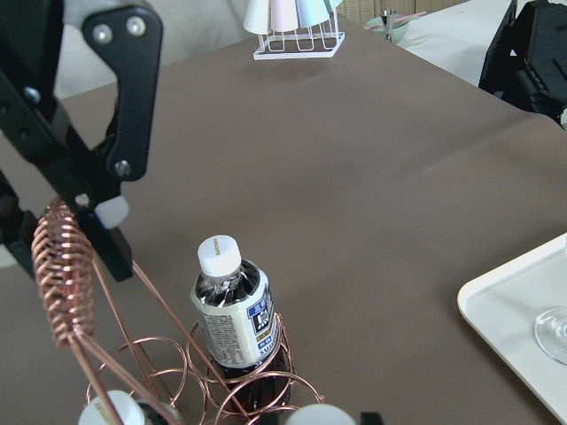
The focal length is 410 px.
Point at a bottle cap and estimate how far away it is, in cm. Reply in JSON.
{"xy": [219, 252], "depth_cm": 30.1}
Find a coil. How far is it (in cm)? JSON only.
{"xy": [62, 250], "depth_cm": 15.1}
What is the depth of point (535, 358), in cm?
40.6
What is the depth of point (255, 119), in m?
0.879
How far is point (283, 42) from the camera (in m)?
1.154
